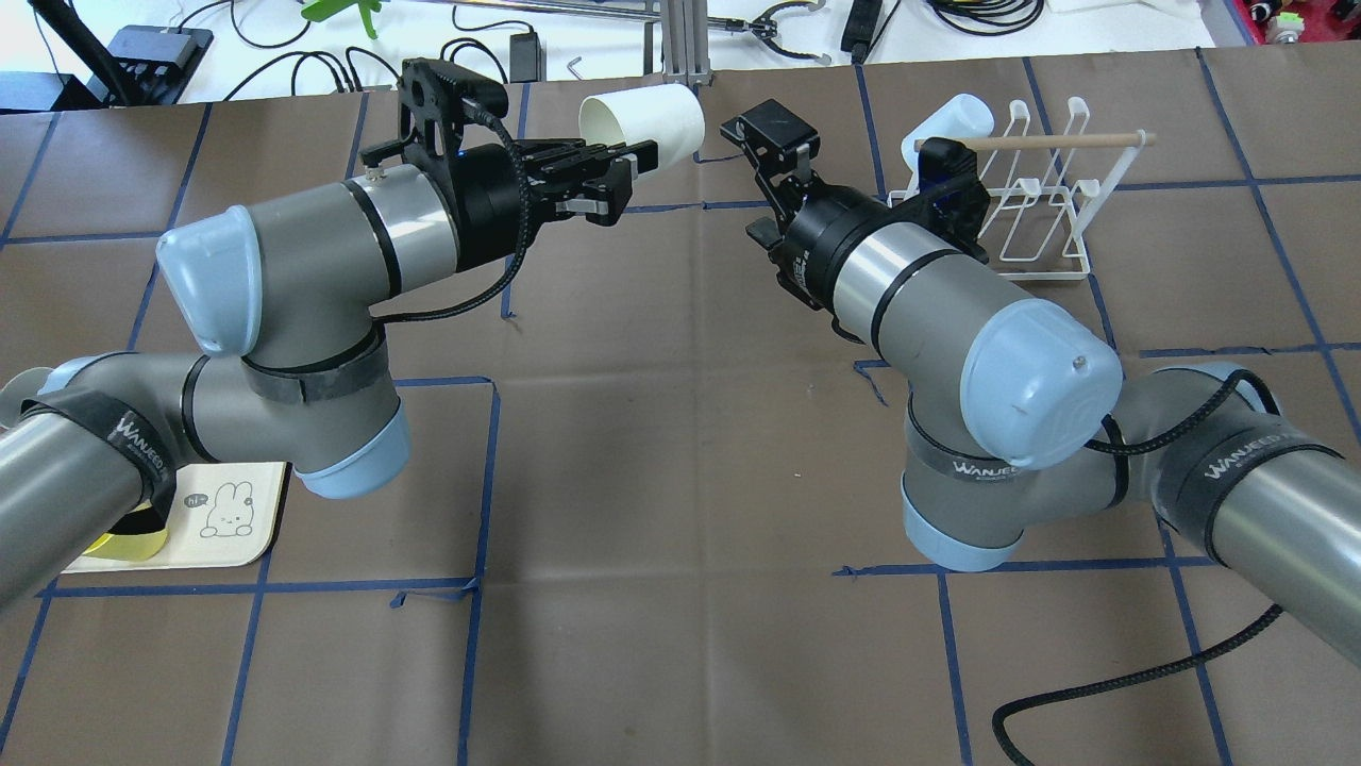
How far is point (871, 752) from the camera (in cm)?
71.1
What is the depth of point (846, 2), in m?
1.224
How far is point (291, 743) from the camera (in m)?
0.742
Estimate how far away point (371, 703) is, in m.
0.749
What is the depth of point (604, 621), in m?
0.771
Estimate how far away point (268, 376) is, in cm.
43.9
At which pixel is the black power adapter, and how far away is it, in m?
(527, 52), 1.216 m
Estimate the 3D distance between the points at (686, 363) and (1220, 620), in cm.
61.4
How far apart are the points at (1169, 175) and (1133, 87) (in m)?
0.157
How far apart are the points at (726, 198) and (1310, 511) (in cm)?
74.7
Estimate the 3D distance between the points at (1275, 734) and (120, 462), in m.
0.965
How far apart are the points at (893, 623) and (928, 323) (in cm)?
46.6
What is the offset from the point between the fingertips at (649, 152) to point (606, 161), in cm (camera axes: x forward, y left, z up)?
-4.4, 2.9, -2.0
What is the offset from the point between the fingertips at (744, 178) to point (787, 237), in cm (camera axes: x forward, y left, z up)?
-10.4, -1.9, -6.8
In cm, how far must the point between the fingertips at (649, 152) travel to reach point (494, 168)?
15.1
